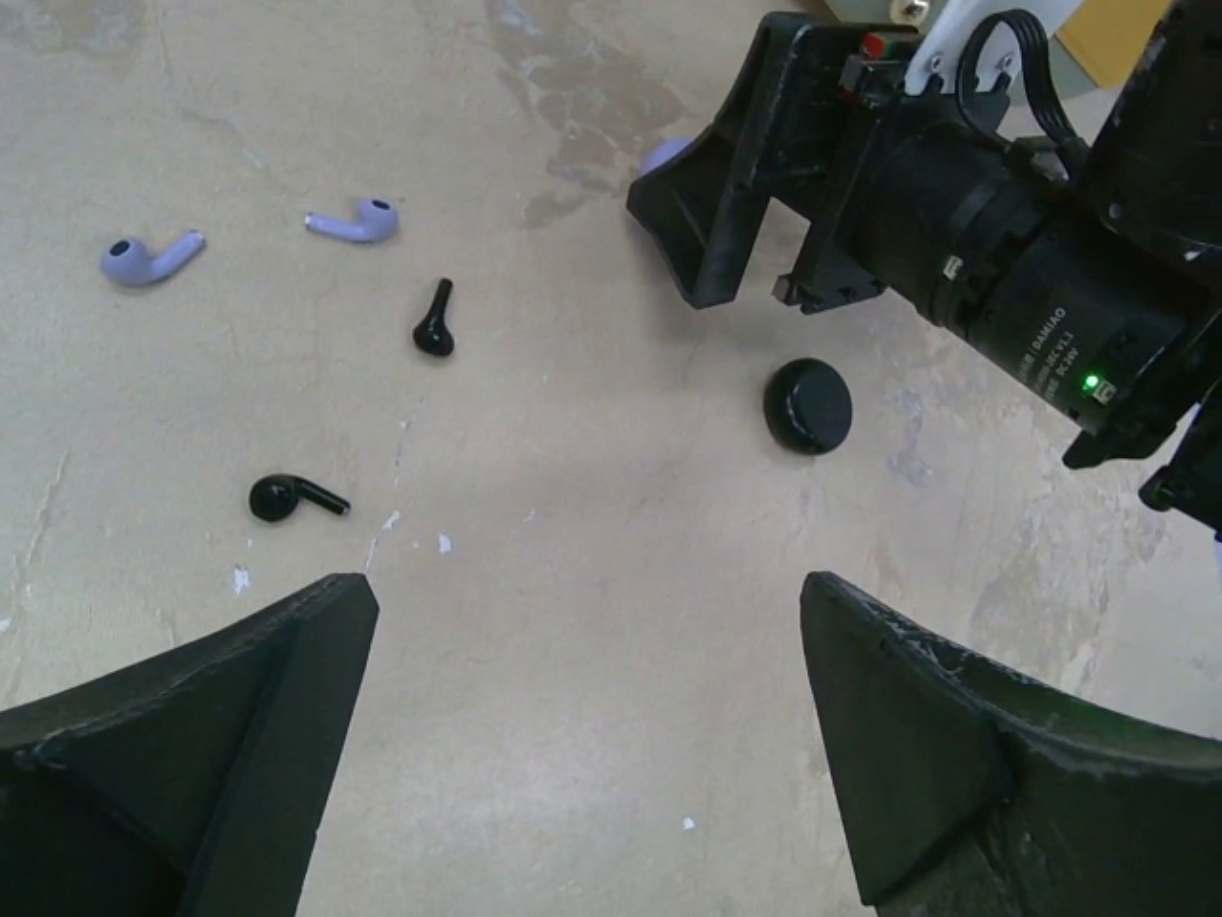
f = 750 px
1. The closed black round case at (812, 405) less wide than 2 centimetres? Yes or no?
No.
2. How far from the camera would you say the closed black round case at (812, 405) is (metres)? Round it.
About 0.36 metres.
